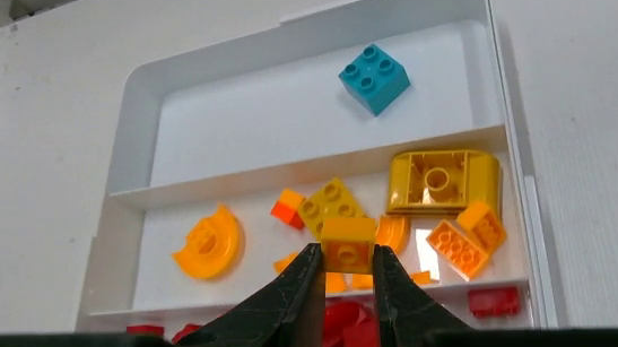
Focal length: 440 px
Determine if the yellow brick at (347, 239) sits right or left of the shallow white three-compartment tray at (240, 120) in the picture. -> right
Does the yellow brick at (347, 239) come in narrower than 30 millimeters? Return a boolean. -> true
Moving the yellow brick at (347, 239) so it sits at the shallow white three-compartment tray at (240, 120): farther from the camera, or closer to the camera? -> farther
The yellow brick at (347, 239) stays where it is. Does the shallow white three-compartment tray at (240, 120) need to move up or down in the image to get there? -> down
